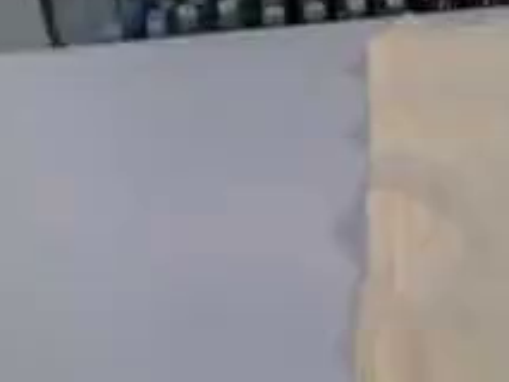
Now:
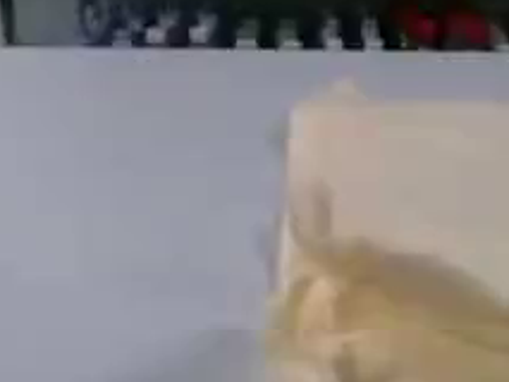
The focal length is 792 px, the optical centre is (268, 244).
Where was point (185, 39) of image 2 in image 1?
[214, 13]
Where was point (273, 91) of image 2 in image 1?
[276, 66]
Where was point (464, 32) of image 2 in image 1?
out of view
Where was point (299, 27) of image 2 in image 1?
out of view
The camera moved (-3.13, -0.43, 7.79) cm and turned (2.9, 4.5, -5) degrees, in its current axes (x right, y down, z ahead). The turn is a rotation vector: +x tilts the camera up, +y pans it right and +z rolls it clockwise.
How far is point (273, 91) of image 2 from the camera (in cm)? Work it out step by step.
Match in image 1: (276, 66)
Lens distortion: small
Corrected for the turn = (276, 66) rotated by (-2.9, -4.5, 5) degrees = (228, 106)
Parallax in x = 228 − 273 = -45 px
Pixels from centre = 228 − 268 = -40 px
Depth = (focal length × move right − pixels from centre × move ahead) ÷ parallax = (792 × (-3.13) − (-40) × 7.79) ÷ (-45) = (-2478.96 − (-311.6)) ÷ (-45) = -2167.36 ÷ (-45) = 48.2 cm
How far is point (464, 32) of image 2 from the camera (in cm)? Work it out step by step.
Match in image 1: out of view, so can't triangulate
Depth by eye ≈ 132.2 cm
